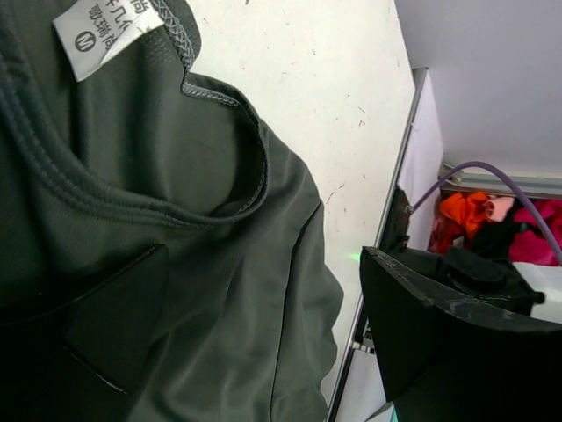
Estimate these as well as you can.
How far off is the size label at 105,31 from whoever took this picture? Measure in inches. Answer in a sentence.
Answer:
The estimated depth of the size label at 105,31 from the camera is 4.3 in.
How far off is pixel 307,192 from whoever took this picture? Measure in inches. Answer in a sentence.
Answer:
The estimated depth of pixel 307,192 from the camera is 9.6 in.
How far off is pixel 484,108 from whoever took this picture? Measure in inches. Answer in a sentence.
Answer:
The estimated depth of pixel 484,108 from the camera is 21.1 in.
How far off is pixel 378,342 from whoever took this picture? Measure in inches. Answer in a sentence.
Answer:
The estimated depth of pixel 378,342 from the camera is 4.8 in.
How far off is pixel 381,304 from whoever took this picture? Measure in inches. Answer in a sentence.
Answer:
The estimated depth of pixel 381,304 from the camera is 4.7 in.
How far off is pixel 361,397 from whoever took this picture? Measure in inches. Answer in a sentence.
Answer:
The estimated depth of pixel 361,397 from the camera is 17.1 in.
